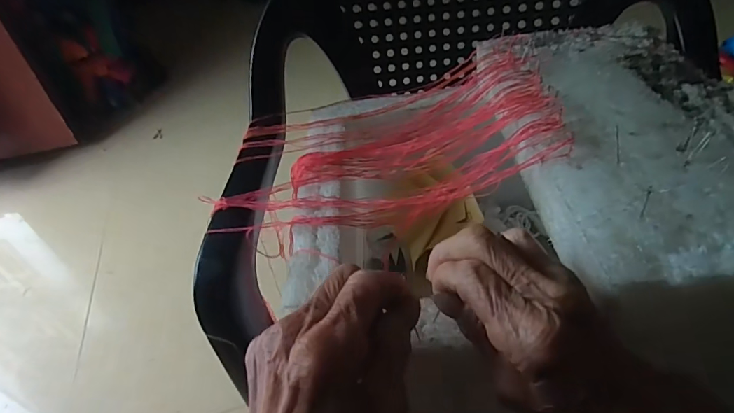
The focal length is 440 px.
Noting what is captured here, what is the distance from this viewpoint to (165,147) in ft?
4.808

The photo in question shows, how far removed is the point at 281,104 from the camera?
1.510 ft

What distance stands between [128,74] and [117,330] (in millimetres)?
1101

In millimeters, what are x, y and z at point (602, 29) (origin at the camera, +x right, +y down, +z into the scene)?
(222, -166, 414)

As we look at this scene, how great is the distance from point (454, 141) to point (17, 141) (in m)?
1.478

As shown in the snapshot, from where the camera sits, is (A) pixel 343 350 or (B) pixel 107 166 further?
(B) pixel 107 166

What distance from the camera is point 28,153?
1.341 m

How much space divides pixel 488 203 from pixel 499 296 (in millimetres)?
312

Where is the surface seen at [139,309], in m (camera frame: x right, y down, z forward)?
(-0.488, 0.222, 0.944)

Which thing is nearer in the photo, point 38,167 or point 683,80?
point 683,80

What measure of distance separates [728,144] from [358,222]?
9.21 inches

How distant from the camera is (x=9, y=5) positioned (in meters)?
1.231

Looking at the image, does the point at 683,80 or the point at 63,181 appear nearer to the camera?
the point at 683,80

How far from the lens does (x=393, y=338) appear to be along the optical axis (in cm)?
19.8

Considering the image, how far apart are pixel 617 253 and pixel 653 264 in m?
0.016

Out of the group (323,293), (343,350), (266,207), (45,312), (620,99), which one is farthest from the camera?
(45,312)

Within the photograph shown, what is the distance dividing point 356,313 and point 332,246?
12.3 centimetres

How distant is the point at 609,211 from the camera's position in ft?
0.764

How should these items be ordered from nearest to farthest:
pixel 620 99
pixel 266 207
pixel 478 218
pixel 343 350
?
pixel 343 350 < pixel 620 99 < pixel 266 207 < pixel 478 218

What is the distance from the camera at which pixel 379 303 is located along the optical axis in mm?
194

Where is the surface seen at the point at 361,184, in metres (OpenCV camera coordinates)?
(-0.007, -0.024, 0.483)

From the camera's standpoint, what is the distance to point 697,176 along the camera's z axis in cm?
24.2

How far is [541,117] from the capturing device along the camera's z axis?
0.300 metres
